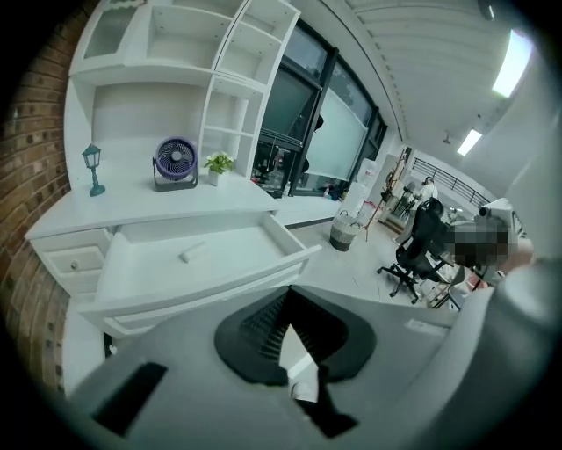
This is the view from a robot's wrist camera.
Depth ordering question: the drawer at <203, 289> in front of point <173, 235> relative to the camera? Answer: yes
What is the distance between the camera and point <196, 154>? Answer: about 423 mm
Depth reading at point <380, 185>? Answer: about 2960 mm
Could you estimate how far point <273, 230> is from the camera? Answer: about 547 mm
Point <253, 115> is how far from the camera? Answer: about 608 mm
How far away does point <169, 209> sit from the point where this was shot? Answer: about 321 mm
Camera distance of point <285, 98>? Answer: about 1137 mm
